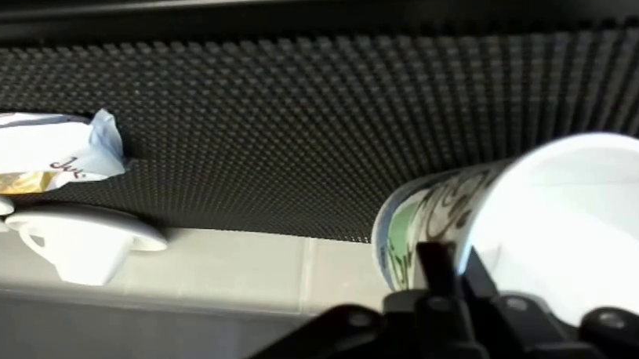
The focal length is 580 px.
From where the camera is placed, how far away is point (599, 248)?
0.201m

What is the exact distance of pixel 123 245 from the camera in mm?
456

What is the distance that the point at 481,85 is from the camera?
0.168 m

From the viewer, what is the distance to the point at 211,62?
0.170 m

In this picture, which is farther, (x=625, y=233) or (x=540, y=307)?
(x=625, y=233)

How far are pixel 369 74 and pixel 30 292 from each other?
0.481 m

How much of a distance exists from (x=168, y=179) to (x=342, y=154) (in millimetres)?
123

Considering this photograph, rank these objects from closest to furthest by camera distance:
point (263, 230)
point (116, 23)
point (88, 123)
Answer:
1. point (116, 23)
2. point (88, 123)
3. point (263, 230)

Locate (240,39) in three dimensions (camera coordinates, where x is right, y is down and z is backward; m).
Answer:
(-0.021, -0.037, -0.158)

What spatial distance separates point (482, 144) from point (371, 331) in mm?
120

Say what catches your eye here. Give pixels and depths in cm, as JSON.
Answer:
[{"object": "printed cup", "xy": [553, 228], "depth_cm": 20.7}]

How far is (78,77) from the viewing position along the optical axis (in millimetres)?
193

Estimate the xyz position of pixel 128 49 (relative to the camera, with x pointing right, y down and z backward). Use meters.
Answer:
(-0.054, -0.037, -0.169)

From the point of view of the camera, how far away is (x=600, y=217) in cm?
19.7

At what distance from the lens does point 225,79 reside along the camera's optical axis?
183mm

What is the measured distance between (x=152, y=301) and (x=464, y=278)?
40.8 cm

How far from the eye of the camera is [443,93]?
175 millimetres

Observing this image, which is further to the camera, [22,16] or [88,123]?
[88,123]
